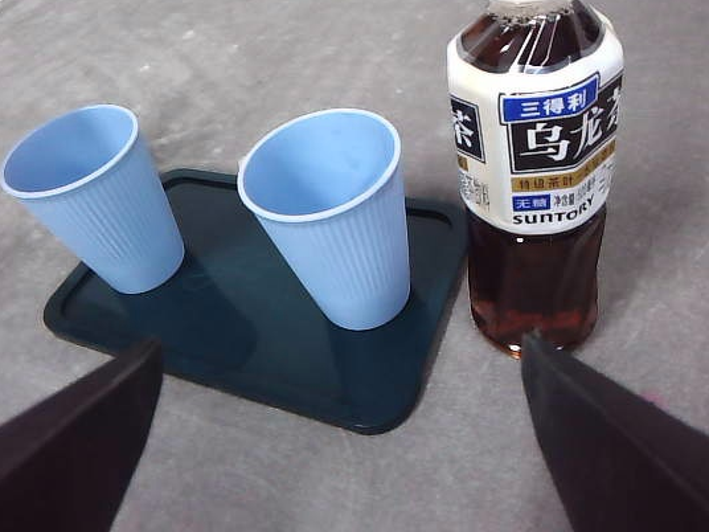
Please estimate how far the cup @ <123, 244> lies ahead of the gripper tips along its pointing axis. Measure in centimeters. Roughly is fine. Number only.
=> 23
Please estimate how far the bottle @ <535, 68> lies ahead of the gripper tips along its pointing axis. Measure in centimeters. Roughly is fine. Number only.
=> 10
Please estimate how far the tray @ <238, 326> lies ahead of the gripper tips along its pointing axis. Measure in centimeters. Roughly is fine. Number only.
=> 21
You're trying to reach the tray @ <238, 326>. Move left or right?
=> left
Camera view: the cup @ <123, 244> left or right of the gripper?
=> left
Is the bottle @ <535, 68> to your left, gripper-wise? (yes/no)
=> no
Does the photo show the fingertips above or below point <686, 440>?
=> above
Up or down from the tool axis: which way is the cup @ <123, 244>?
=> down
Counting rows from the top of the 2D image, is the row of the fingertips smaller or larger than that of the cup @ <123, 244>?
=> larger
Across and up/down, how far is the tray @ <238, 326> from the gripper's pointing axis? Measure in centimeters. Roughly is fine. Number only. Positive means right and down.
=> [-6, 13]
